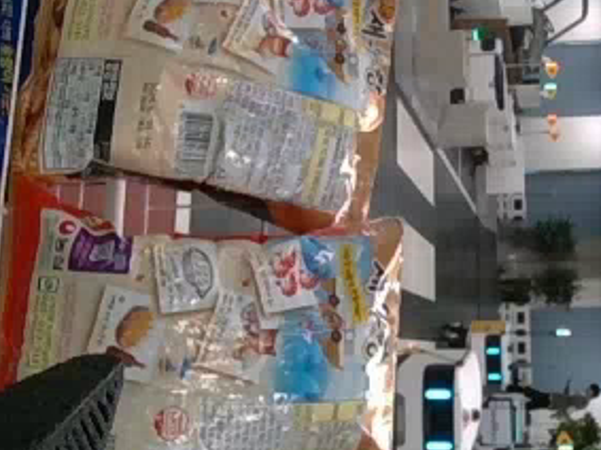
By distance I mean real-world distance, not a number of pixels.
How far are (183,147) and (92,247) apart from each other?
6.7 centimetres

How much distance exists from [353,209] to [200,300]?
0.363 feet

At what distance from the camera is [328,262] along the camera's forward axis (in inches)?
17.71

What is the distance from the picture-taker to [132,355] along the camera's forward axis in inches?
16.18

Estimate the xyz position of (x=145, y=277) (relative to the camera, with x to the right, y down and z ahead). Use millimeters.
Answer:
(-71, 24, 418)

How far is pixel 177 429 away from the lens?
16.29 inches

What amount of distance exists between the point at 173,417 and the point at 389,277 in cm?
13.0

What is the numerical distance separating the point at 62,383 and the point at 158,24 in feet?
1.020

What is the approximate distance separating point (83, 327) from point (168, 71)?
0.434 ft

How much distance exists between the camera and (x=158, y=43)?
440 mm

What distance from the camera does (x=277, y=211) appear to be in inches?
18.71

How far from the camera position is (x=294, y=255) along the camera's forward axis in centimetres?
44.6

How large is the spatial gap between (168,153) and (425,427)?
13.015 feet

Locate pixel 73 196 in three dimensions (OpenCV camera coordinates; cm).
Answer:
(-11.3, -1.6, 45.1)

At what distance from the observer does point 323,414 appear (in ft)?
1.429

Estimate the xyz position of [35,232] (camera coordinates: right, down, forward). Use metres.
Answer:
(-0.126, 0.003, 0.433)

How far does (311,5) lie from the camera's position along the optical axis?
1.560 feet

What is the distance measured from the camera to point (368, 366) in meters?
0.446
